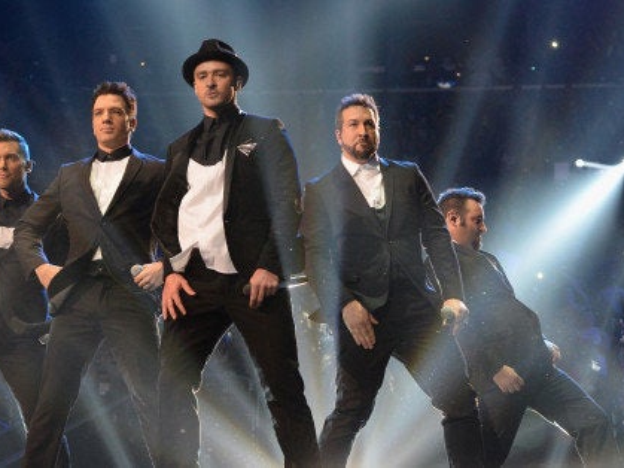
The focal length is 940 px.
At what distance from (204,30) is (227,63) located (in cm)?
926

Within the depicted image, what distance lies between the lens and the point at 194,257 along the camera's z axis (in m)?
3.76

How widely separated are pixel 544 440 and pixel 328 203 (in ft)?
11.3

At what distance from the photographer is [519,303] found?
524 cm

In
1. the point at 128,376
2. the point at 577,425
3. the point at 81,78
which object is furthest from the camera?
the point at 81,78

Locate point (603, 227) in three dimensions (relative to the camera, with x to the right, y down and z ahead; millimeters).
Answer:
(4313, -99, 13900)

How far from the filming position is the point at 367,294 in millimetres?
4114

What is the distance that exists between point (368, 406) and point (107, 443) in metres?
3.49

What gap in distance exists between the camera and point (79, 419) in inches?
296

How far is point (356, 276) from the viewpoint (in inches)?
163

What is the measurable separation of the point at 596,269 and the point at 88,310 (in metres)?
10.7

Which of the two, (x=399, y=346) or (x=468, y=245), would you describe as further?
(x=468, y=245)

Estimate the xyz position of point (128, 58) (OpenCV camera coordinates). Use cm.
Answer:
(-255, -244, 1309)

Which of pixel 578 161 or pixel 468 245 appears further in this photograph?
pixel 578 161

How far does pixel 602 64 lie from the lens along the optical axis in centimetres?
1393

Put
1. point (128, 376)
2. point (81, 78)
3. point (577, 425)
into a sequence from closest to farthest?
point (128, 376) → point (577, 425) → point (81, 78)

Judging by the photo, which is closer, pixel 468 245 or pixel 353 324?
pixel 353 324

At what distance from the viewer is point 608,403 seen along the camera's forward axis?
7.90 metres

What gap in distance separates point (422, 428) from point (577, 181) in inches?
297

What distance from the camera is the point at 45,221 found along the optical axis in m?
4.41

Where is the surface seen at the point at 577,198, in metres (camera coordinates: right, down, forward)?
(3.91, -0.52, 13.86)

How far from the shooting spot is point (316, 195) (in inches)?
167

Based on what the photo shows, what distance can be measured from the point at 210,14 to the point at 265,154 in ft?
30.9
